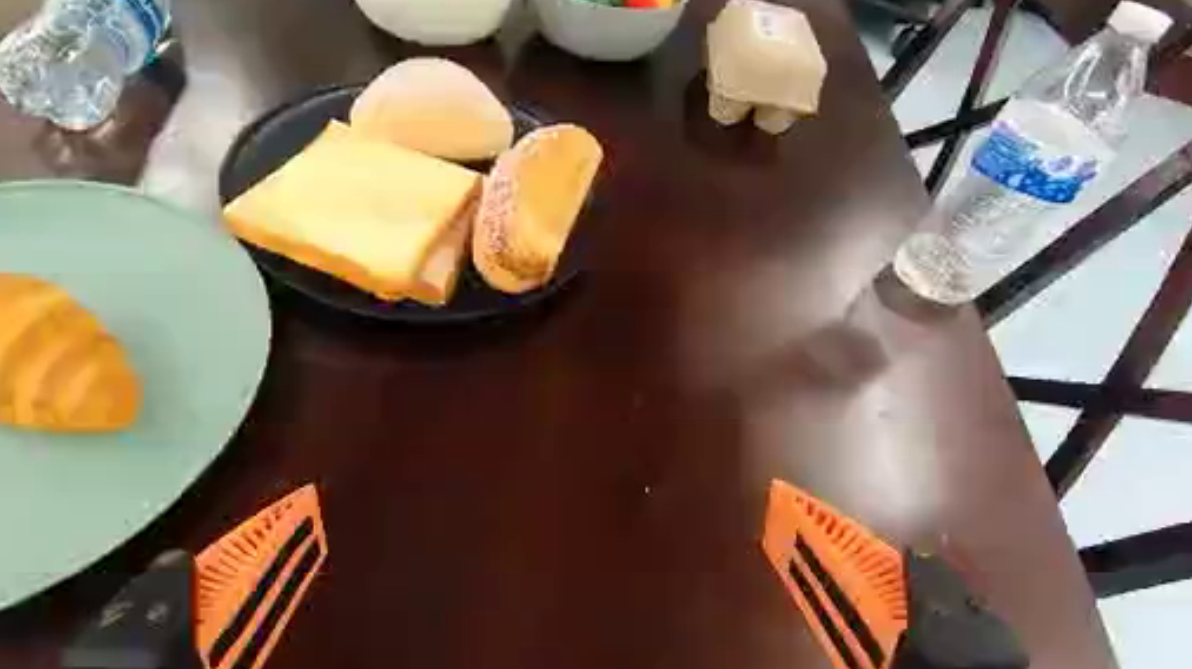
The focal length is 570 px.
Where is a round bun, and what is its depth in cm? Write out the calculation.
Location: (436, 107)
Edge pixels: (367, 87), (512, 129)
Size in the image = sqrt((512 - 367)^2 + (129 - 87)^2) = 151 px
True size: about 10.3 cm
Depth = focal length * true size / size in the image = 570 * 10.3 / 151 = 38.9 cm
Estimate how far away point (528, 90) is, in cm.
51.0
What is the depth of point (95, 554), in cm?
21.8
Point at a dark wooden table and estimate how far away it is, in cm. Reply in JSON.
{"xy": [545, 491], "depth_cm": 28.4}
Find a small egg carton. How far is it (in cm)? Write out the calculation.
Location: (764, 62)
Edge pixels: (704, 55), (825, 77)
Size in the image = sqrt((825 - 704)^2 + (77 - 55)^2) = 123 px
True size: about 11.0 cm
Depth = focal length * true size / size in the image = 570 * 11.0 / 123 = 51.0 cm
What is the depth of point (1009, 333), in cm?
154.5
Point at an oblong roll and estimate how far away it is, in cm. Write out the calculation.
Location: (540, 206)
Edge pixels: (484, 183), (575, 226)
Size in the image = sqrt((575 - 484)^2 + (226 - 183)^2) = 101 px
True size: about 6.0 cm
Depth = focal length * true size / size in the image = 570 * 6.0 / 101 = 33.9 cm
